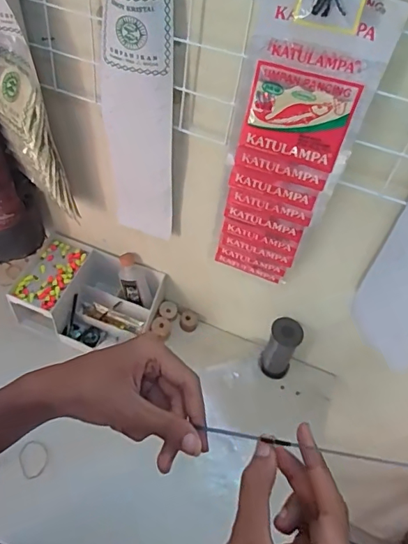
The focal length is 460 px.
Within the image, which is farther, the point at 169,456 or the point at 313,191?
the point at 313,191

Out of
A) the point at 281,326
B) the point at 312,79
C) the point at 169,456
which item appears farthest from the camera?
the point at 281,326

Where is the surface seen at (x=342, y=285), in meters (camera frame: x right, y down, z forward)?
(0.187, 0.010, 0.673)

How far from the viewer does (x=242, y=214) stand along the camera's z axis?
581 mm

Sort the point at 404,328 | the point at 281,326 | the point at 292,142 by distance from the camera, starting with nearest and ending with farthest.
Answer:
the point at 292,142
the point at 404,328
the point at 281,326

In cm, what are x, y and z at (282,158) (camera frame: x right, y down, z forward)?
(8.3, -12.4, 48.5)

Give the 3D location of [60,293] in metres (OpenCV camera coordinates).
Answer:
(-0.244, 0.028, 0.784)

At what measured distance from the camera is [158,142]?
0.56m

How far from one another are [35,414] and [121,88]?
14.00 inches

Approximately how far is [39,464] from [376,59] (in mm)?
697

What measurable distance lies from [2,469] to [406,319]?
1.934 ft

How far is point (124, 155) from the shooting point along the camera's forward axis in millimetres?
606

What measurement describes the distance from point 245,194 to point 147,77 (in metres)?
0.18

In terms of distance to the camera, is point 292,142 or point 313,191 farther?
point 313,191

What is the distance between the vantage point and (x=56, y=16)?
1.552ft

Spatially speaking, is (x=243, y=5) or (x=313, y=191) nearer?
(x=243, y=5)

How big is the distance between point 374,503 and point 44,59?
119.6cm

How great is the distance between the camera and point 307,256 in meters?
0.66

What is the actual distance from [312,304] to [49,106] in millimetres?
482

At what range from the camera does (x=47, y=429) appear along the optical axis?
2.484 ft

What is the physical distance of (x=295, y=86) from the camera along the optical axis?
1.399 feet

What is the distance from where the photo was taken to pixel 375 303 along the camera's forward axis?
1.933ft

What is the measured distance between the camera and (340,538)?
31.6 cm
